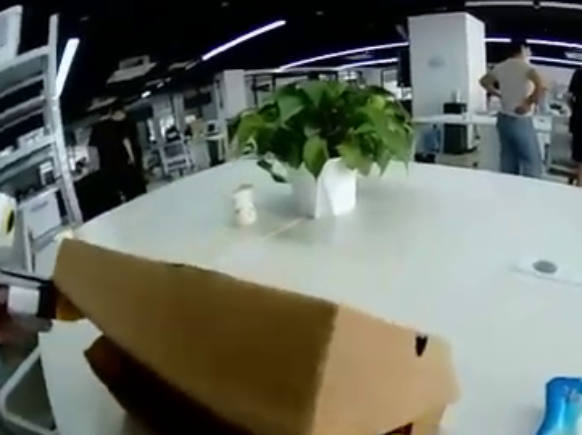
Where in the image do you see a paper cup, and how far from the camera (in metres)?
(242, 203), 0.764 metres

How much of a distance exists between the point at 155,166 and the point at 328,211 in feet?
17.336

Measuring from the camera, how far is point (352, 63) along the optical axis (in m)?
6.104

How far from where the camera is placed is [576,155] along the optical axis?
6.408 feet

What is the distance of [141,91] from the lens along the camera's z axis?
19.102 feet

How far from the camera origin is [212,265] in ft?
1.998

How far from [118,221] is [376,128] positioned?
98.8 centimetres

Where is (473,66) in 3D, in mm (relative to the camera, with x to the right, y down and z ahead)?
(2732, -2618, 4606)

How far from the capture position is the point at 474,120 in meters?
3.101

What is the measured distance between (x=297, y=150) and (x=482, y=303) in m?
0.439

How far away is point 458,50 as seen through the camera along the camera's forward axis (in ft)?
14.945

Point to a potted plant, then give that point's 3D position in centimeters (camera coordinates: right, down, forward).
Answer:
(324, 137), at (5.9, -15.3, 63.7)

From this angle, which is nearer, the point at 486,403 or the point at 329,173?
the point at 486,403

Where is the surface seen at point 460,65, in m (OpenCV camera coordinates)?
(2.492, -2.588, 4.608)

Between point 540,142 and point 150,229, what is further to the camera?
point 540,142

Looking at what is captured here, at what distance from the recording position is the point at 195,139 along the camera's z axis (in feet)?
19.110

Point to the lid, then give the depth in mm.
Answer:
(255, 355), 90 mm

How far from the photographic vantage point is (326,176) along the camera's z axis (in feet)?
2.249

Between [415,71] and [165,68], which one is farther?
[165,68]

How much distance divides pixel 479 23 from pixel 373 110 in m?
5.875
